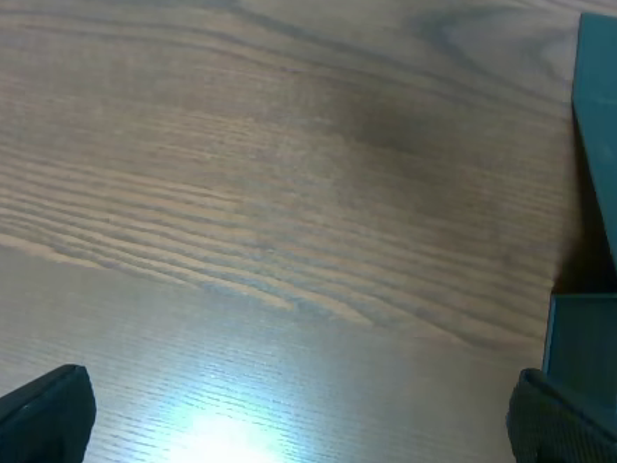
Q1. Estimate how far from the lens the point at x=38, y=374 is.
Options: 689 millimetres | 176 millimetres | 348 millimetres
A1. 348 millimetres

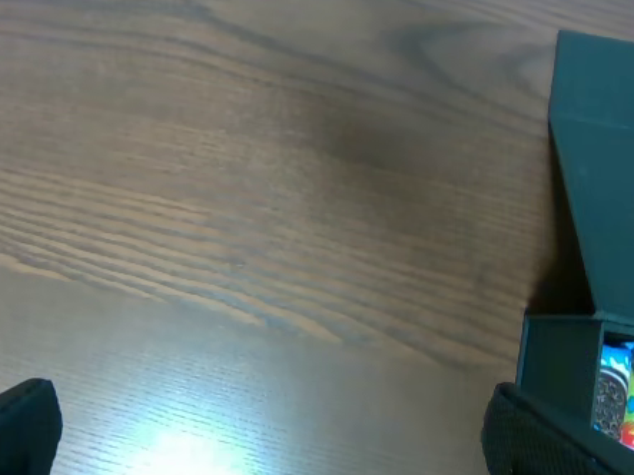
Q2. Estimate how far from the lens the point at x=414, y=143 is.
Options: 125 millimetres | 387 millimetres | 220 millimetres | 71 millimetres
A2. 387 millimetres

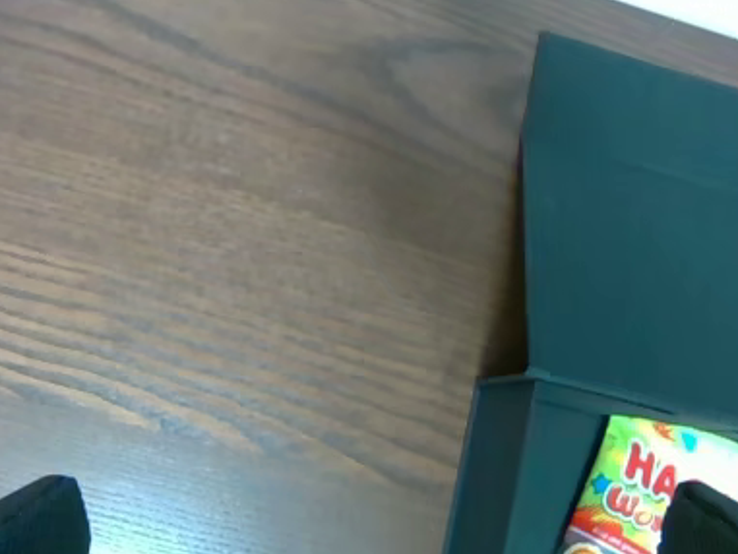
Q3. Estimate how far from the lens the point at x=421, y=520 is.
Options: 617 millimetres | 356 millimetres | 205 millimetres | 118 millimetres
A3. 356 millimetres

